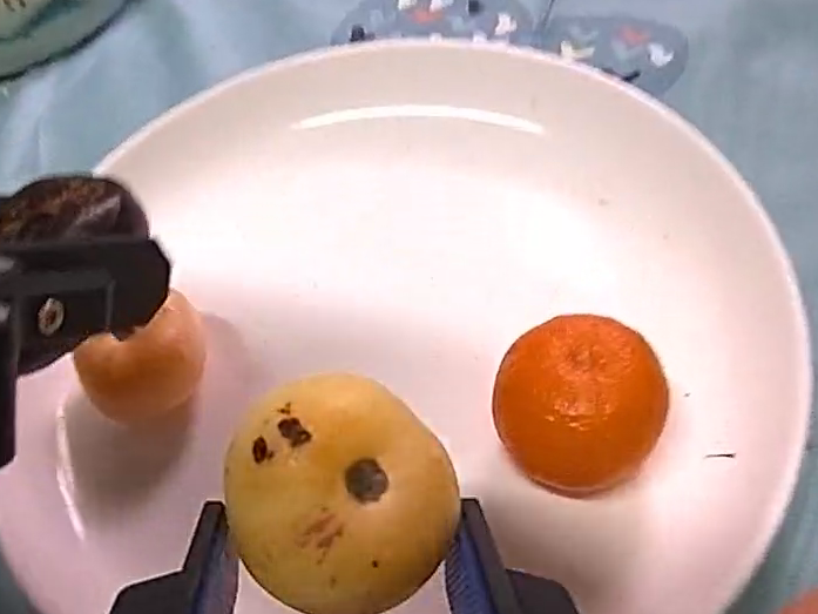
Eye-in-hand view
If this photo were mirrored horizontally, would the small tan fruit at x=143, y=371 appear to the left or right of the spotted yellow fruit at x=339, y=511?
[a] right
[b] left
a
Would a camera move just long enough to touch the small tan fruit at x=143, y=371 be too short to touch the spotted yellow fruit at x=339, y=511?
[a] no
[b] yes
a
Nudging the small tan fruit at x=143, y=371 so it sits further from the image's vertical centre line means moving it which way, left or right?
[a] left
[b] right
a
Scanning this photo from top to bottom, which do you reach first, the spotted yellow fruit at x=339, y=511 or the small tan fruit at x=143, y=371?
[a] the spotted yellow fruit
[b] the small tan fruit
b
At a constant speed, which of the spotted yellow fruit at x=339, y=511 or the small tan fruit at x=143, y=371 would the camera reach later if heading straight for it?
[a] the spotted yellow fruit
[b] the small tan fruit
b
